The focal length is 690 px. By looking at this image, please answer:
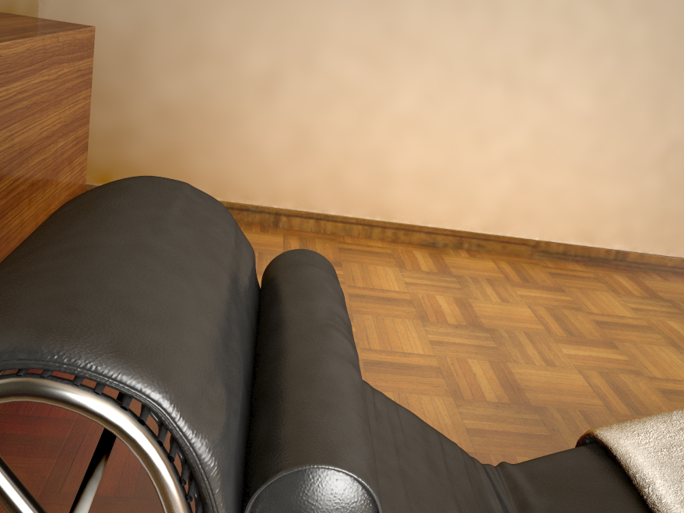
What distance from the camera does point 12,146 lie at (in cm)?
167

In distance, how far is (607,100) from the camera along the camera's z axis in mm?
3293

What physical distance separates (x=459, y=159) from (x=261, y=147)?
3.18 ft

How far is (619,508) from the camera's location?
118 centimetres

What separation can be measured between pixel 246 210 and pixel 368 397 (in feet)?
7.42

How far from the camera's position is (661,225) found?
140 inches

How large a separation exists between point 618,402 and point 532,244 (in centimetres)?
135

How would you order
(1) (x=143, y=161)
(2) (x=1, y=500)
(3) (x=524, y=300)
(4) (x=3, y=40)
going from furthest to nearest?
1. (1) (x=143, y=161)
2. (3) (x=524, y=300)
3. (4) (x=3, y=40)
4. (2) (x=1, y=500)

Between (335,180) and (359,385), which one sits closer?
(359,385)

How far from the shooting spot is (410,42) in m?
3.11

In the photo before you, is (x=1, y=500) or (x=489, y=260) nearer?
(x=1, y=500)

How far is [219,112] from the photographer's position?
3.16 meters

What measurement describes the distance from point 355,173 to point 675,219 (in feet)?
5.57

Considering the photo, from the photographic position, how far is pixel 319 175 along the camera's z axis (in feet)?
10.9

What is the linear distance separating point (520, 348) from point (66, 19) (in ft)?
7.74

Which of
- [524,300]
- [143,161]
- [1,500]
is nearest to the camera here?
[1,500]

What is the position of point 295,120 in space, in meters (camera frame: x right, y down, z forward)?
(-0.22, -0.64, 3.20)

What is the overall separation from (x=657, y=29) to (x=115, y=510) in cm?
306

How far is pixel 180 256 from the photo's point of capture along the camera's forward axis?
83 cm

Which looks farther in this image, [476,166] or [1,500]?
[476,166]

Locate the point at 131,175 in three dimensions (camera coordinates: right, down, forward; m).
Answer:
(-0.99, -0.38, 3.24)

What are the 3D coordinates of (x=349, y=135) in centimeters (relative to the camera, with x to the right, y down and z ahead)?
(4, -58, 325)

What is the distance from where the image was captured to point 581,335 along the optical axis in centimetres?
275
